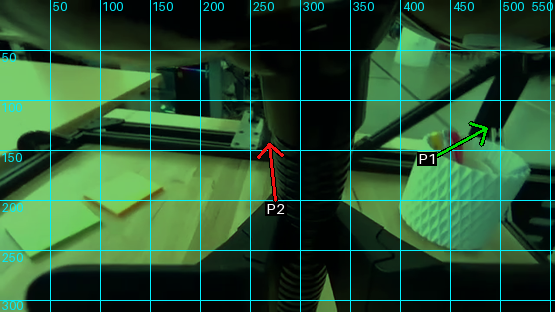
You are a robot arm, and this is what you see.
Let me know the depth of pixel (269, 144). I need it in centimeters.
around 52.6 centimeters
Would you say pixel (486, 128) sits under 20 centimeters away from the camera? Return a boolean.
false
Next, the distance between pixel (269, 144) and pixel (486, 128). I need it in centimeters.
around 37.1 centimeters
